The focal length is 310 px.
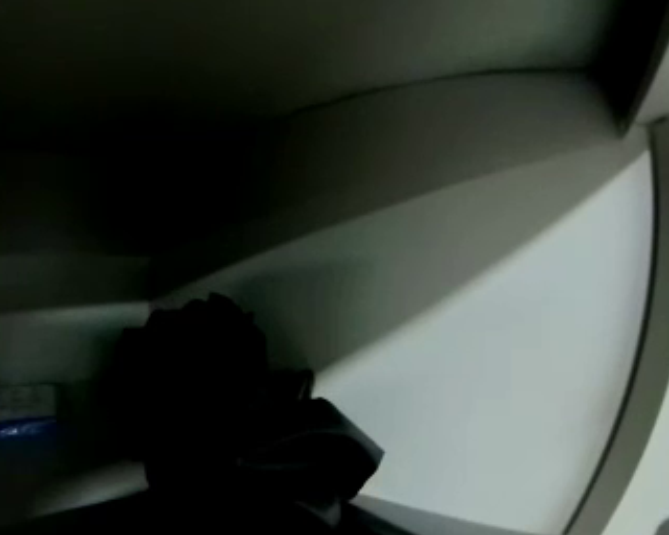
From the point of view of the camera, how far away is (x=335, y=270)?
21.0 cm

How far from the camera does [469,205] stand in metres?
0.172

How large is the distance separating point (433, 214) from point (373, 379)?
10.2 centimetres

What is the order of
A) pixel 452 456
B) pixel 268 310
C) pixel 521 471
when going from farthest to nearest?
1. pixel 268 310
2. pixel 452 456
3. pixel 521 471

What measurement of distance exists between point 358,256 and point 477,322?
78 millimetres

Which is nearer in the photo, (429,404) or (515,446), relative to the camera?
(515,446)

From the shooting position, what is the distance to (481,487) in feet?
0.487

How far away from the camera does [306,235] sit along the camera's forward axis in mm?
222

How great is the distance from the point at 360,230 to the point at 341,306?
0.159ft

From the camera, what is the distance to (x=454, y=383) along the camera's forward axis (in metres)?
0.169

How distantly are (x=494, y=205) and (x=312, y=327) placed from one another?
13.1 cm

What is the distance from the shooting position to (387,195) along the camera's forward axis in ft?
0.639

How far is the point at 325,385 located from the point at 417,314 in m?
0.078

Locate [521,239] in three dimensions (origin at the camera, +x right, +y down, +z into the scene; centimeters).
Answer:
(9.3, -1.7, 16.0)

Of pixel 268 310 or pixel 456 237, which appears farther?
pixel 268 310

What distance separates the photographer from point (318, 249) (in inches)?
8.55

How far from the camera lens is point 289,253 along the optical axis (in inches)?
9.01

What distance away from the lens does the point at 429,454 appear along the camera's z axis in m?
0.167

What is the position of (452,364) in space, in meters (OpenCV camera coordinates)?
(0.066, 0.050, 0.171)

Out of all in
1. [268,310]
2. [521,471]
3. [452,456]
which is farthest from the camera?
[268,310]

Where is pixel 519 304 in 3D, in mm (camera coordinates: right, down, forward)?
(93, 14, 158)

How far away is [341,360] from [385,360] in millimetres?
30
